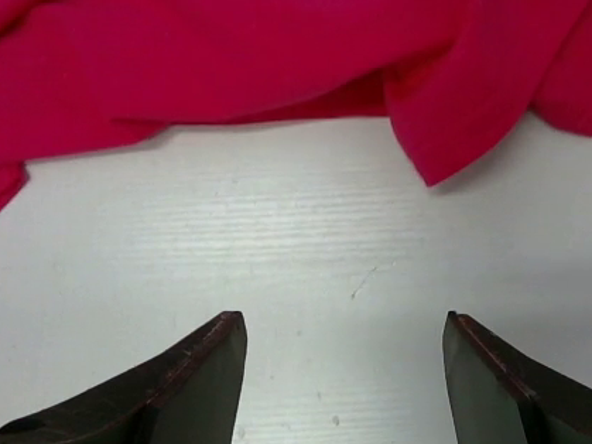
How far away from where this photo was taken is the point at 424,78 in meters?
0.258

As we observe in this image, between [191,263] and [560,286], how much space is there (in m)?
0.198

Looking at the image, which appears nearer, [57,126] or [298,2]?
[298,2]

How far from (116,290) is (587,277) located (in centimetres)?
25.6

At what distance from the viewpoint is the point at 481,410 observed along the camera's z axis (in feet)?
0.333

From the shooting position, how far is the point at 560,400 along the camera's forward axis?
0.079 metres

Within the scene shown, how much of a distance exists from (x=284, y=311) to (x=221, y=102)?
114 millimetres

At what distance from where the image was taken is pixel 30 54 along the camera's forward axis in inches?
12.76

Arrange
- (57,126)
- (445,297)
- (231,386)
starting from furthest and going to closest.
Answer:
1. (57,126)
2. (445,297)
3. (231,386)

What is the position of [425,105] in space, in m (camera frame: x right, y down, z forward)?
(0.060, -0.054, 0.256)

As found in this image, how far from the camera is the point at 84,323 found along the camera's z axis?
0.325 m

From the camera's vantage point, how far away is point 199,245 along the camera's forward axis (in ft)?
1.033

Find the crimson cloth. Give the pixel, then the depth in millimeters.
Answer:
(249,24), 283 millimeters

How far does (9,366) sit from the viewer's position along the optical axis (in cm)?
33.2

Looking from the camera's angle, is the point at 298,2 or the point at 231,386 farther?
the point at 298,2

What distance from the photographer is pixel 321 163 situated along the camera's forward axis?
1.000 feet

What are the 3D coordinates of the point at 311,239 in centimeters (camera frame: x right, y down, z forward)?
(0.9, 1.0, 30.3)

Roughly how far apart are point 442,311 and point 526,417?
0.218 m
